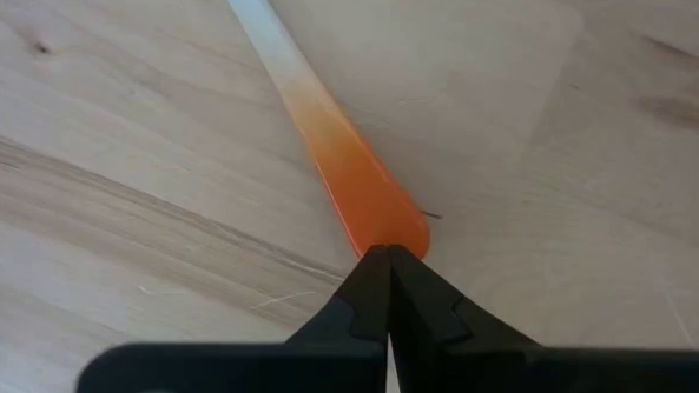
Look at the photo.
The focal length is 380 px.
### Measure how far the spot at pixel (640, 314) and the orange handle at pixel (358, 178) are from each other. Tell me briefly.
roughly 0.092 meters

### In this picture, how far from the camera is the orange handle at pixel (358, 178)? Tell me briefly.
Its depth is about 0.102 meters.

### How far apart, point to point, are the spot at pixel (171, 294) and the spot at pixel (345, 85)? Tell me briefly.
The distance is about 0.080 meters.

